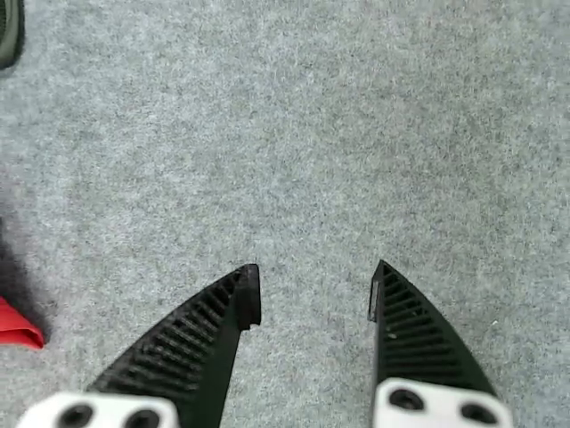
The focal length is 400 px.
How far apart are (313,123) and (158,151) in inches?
3.85

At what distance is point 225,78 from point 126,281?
14.2 centimetres

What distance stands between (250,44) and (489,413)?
0.235m

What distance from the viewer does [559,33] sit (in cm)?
25.1

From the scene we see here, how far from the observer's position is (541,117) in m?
0.251

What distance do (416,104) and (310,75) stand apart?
0.068 metres

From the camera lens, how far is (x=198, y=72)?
0.829ft

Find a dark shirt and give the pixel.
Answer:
(7, 30)

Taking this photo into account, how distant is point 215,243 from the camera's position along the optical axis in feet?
0.830

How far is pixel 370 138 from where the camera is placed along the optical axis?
252 mm

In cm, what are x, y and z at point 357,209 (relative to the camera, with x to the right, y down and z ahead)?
(5.2, 0.0, 25.2)

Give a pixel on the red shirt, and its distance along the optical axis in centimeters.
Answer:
(13, 333), 23.7 centimeters

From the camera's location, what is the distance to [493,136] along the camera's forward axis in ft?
0.825

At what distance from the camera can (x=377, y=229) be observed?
0.827 ft

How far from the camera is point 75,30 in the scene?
0.252 m

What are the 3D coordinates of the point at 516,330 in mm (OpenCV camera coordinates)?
(150, 75, 252)
